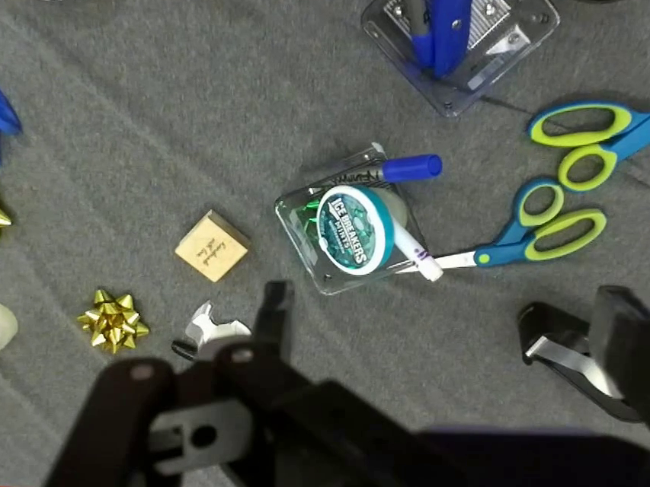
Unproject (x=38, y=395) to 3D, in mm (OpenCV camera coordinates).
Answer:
(-339, 181, 677)

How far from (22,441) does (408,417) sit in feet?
1.583

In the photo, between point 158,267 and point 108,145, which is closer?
point 108,145

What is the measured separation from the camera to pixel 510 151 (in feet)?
1.628

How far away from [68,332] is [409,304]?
37.6 cm

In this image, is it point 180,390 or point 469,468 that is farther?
point 180,390

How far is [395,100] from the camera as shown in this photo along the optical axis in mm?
485

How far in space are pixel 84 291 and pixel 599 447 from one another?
1.943ft

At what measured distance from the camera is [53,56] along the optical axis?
1.613 ft

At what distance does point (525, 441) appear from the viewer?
93 mm

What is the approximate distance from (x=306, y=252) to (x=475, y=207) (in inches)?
6.69

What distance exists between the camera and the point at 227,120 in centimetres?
50.6

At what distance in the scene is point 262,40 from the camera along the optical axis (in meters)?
0.471

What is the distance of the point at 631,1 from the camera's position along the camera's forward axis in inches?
17.00

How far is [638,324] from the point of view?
135 mm

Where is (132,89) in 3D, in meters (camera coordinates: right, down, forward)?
(-0.168, -0.136, 0.499)

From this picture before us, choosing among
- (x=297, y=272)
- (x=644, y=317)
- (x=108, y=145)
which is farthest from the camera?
(x=297, y=272)

